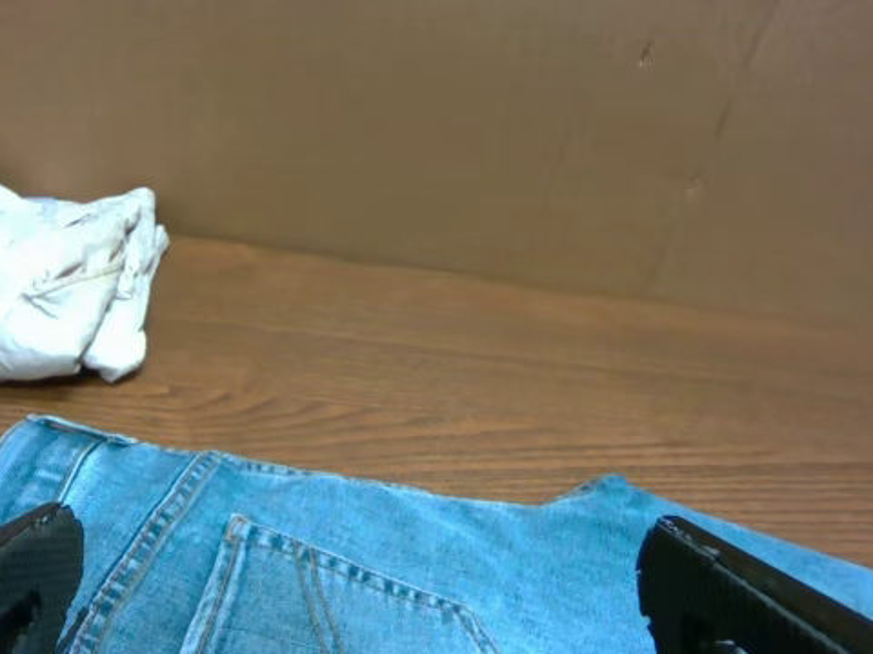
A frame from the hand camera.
I need the distance between the fingertips and the jeans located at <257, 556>. (in inches) 7.8
Measure how far the pocket located at <293, 600> sits above or below the gripper's centerline in the wrist view. (in inches) down: 5.7
how far sideways is the pocket located at <293, 600> from the tool tip
(in inches) left: 1.2
How far to go forward till I'm level with the pocket located at <293, 600>? (in inches) 4.2
